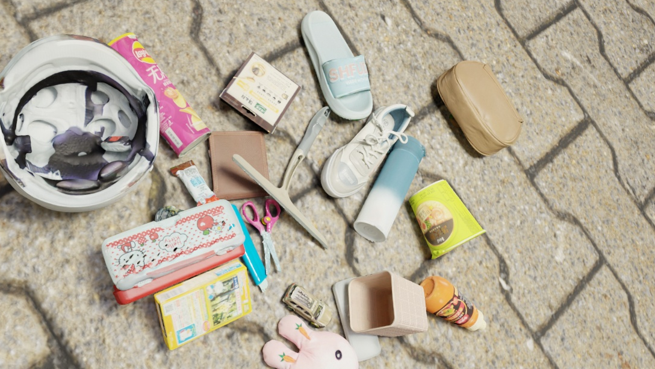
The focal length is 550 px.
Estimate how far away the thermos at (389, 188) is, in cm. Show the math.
Opposite edges: (415, 138), (365, 238)
Physical span parallel to the image plane ≈ 21.2 cm
Span in the image = √((415 − 365)² + (238 − 138)²) = 112 px
Distance from the camera = focal length × physical span / span in the image = 550 × 21.2 / 112 = 104.1 cm
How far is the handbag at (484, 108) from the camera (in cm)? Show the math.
Opposite edges: (455, 64), (506, 147)
Physical span parallel to the image plane ≈ 20.8 cm
Span in the image = √((506 − 455)² + (147 − 64)²) = 97 px
Distance from the camera = focal length × physical span / span in the image = 550 × 20.8 / 97 = 117.9 cm
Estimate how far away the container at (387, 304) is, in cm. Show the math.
Opposite edges: (348, 304), (425, 304)
Physical span parallel to the image plane ≈ 12.9 cm
Span in the image = 425 − 348 = 77 px
Distance from the camera = focal length × physical span / span in the image = 550 × 12.9 / 77 = 92.1 cm
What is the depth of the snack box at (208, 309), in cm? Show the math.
Opposite edges: (159, 322), (249, 283)
Physical span parallel to the image plane ≈ 14.8 cm
Span in the image = √((249 − 159)² + (322 − 283)²) = 98 px
Distance from the camera = focal length × physical span / span in the image = 550 × 14.8 / 98 = 83.1 cm
